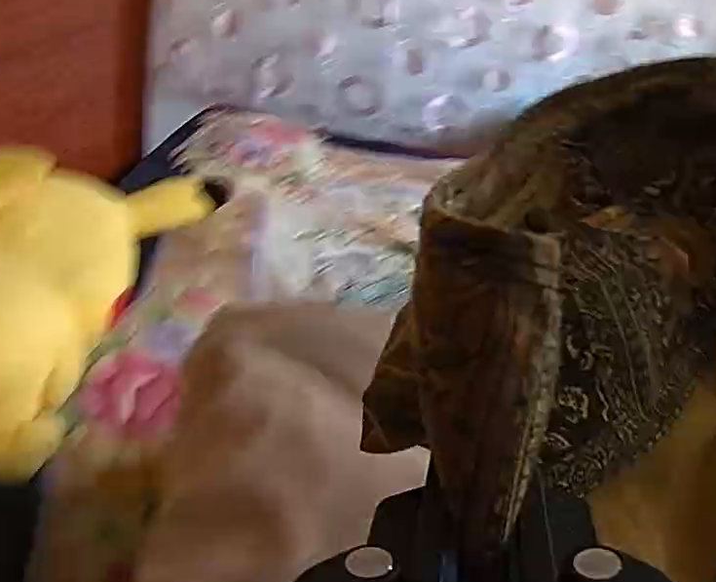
Query: For point 320,183 and point 411,21, whose distance to the camera is larger? Reply in plain English.
Result: That's point 411,21.
Query: Depth reading at point 63,527 (mm)? Reply in plain English.
Result: That's 446 mm.
Query: quick q: point 110,285 farther from cam than point 668,477? Answer yes or no.
Result: yes
Query: From where this photo was taken, how far away is point 129,415 (mm)? Reply in plain English.
Result: Point 129,415 sits about 552 mm away.
Query: How far is point 535,563 from where the picture was taken (mm)? Reply in plain English.
Result: About 77 mm.
Query: Not the pixel distance, the real one: how far is point 535,563 from point 668,477 (mm)? Reply in plain English.
Result: Roughly 62 mm in a straight line.
